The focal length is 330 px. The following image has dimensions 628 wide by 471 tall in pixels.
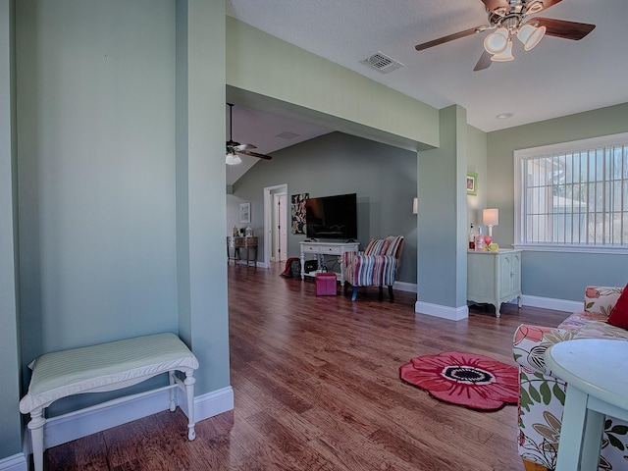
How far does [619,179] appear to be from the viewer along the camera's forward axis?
3.88m

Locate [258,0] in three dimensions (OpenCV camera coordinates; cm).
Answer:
(-35, -147, 207)

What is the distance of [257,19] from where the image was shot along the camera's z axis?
225 cm

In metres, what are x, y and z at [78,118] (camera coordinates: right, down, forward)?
(-1.20, -0.60, 1.68)

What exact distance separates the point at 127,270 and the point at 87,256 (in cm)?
20

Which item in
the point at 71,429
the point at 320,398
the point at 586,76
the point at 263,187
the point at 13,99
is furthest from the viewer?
the point at 263,187

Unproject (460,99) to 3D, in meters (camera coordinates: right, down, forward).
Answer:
(1.64, -1.52, 3.70)

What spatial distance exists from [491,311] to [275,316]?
9.13 ft

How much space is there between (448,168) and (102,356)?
3792 millimetres

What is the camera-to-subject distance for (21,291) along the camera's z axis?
1546mm

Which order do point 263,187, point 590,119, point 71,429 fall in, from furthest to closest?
point 263,187 → point 590,119 → point 71,429

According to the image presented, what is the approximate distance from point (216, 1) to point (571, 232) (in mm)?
4729

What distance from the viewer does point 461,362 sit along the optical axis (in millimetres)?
2609

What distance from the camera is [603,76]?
3.09 metres

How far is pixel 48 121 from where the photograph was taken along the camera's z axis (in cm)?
161

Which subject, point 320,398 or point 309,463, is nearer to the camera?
point 309,463

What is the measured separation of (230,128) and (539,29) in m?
5.12

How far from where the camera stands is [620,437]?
47.6 inches

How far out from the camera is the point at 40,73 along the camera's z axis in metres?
1.59

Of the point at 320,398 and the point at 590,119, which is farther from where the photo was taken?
the point at 590,119

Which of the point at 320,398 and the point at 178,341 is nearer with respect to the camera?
the point at 178,341

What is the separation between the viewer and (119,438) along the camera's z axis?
1700mm

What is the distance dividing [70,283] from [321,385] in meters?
1.62
